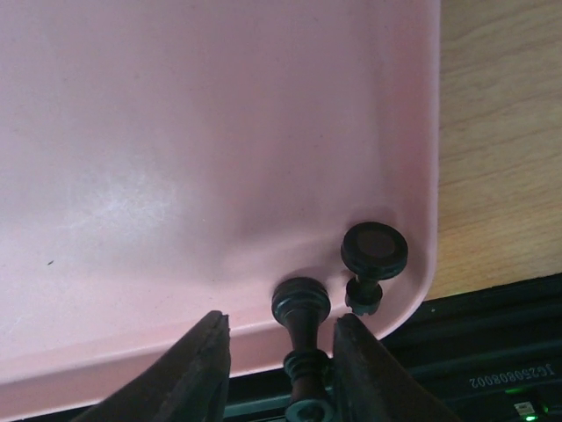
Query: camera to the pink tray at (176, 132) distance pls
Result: The depth is 82 mm.
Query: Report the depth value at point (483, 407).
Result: Roughly 141 mm.
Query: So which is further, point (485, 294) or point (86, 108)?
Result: Probably point (485, 294).
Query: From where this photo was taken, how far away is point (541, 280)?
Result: Approximately 124 mm.
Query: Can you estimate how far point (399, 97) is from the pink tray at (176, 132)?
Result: Close to 52 mm.
